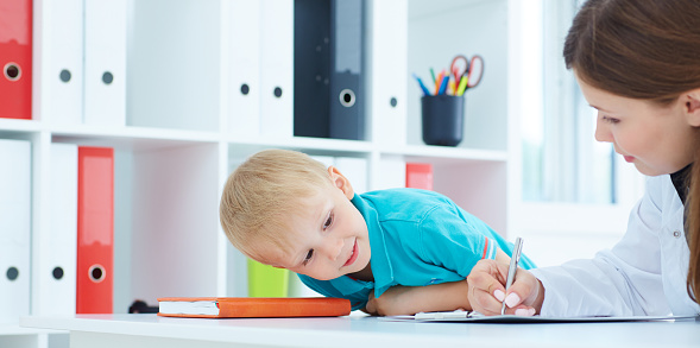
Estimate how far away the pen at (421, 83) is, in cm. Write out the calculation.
Opposite edges: (414, 73), (427, 95)
Physical span across the line of sight ≈ 6.1 cm
Apparent span = √((427 − 414)² + (95 − 73)²) = 26 px
Focal length ≈ 880 px
Distance from the camera = focal length × physical span / apparent span = 880 × 6.1 / 26 = 206.5 cm
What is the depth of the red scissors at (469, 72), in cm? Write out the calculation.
Opposite edges: (449, 69), (484, 69)
Physical span across the line of sight ≈ 8.9 cm
Apparent span = 484 − 449 = 35 px
Distance from the camera = focal length × physical span / apparent span = 880 × 8.9 / 35 = 223.8 cm
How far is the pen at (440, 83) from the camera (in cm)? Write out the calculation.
Opposite edges: (441, 70), (441, 95)
Physical span across the line of sight ≈ 5.7 cm
Apparent span = 95 − 70 = 25 px
Distance from the camera = focal length × physical span / apparent span = 880 × 5.7 / 25 = 200.6 cm
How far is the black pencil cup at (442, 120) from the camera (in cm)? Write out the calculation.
Opposite edges: (443, 94), (442, 146)
Physical span across the line of sight ≈ 12.2 cm
Apparent span = √((443 − 442)² + (146 − 94)²) = 52 px
Distance from the camera = focal length × physical span / apparent span = 880 × 12.2 / 52 = 206.5 cm
